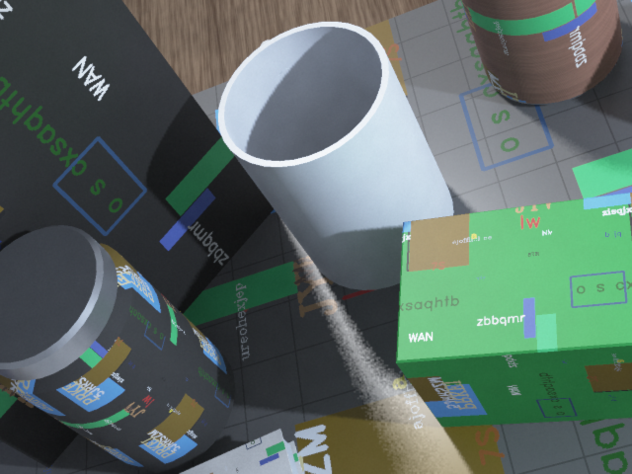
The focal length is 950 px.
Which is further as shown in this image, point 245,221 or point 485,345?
point 245,221

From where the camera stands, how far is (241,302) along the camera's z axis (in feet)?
1.683

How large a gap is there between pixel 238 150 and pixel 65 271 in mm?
90

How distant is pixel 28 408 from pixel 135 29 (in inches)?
7.67

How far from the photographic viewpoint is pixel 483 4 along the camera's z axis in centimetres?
45.4

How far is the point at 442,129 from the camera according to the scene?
0.524 m

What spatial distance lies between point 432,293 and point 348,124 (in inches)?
5.54

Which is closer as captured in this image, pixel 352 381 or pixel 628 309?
pixel 628 309

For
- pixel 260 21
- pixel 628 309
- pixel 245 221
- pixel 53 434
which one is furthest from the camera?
pixel 260 21

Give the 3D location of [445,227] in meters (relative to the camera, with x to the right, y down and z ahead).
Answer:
(0.055, -0.004, 0.402)

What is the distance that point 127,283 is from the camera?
403mm

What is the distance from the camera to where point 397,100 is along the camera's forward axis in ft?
1.365

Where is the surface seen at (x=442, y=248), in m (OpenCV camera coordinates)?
(0.053, 0.005, 0.397)

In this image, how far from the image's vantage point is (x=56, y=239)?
40.5cm

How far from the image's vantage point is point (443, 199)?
0.477m

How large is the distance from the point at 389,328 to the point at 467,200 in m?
0.080

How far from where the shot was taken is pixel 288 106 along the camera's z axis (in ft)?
1.557

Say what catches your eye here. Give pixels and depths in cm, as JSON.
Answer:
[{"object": "jar", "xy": [108, 352], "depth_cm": 38.9}]
